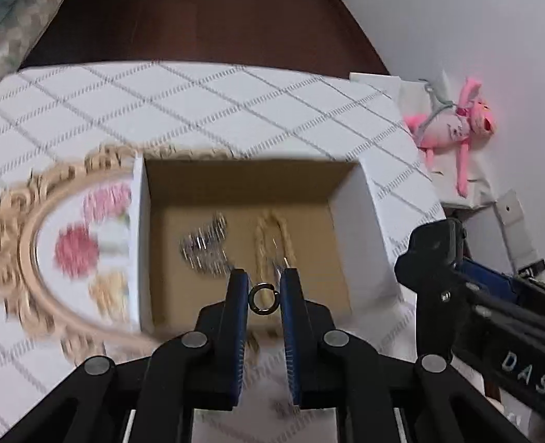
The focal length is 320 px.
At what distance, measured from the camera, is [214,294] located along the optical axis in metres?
0.246

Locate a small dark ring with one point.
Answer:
(261,299)

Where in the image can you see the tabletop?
(206, 101)

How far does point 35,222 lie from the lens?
0.732 feet

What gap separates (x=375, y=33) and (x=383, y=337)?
1274 millimetres

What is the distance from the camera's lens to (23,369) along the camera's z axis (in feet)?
0.567

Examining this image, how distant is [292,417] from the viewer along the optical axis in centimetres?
21.9

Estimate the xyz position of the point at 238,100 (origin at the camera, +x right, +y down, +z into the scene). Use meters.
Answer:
(-0.038, -0.135, 0.337)

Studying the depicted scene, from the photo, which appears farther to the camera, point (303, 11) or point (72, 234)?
point (303, 11)

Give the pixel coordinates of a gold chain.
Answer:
(274, 239)

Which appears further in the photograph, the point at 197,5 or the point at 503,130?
the point at 197,5

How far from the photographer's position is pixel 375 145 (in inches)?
14.38

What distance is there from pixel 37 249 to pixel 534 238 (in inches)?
36.50

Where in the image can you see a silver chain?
(204, 247)

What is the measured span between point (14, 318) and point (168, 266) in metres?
0.146

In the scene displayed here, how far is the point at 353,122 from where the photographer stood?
37.2 cm

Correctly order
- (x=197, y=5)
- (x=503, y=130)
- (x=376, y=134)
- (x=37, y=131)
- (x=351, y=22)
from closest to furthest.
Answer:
(x=37, y=131)
(x=376, y=134)
(x=503, y=130)
(x=197, y=5)
(x=351, y=22)

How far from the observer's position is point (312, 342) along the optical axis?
7.8 cm

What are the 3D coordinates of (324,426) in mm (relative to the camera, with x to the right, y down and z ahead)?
(44, 170, 221)

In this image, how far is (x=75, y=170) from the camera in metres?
0.254

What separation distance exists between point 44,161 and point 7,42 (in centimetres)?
27.8
